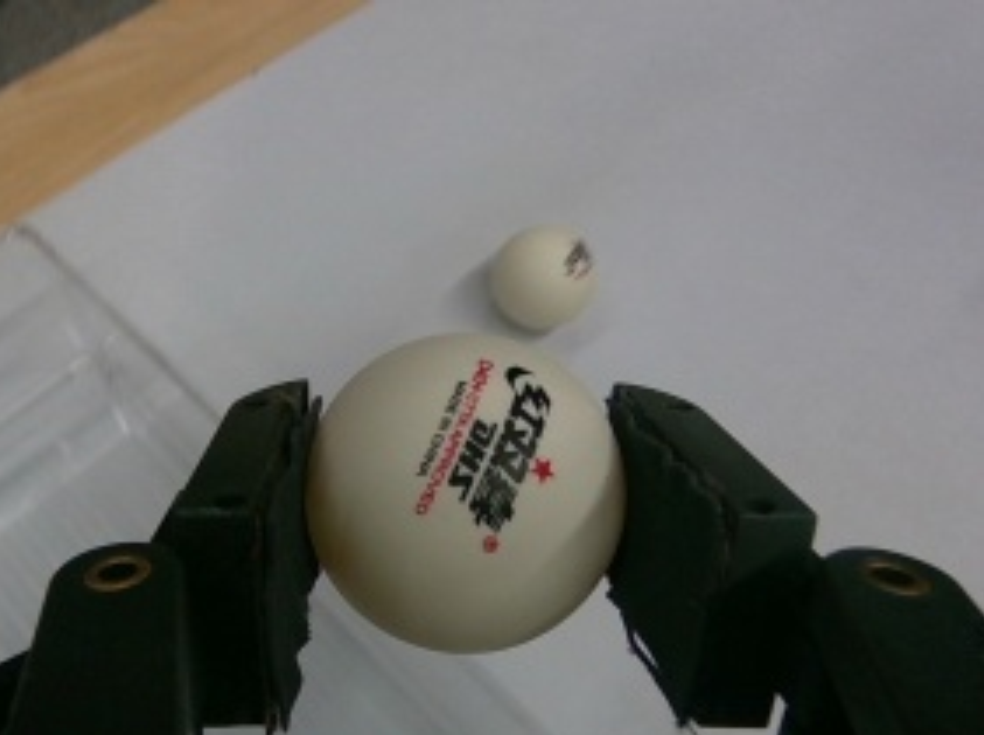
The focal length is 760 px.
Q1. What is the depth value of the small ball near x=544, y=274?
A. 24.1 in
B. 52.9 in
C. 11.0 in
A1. C. 11.0 in

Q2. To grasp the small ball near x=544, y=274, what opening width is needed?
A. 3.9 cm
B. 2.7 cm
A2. A. 3.9 cm

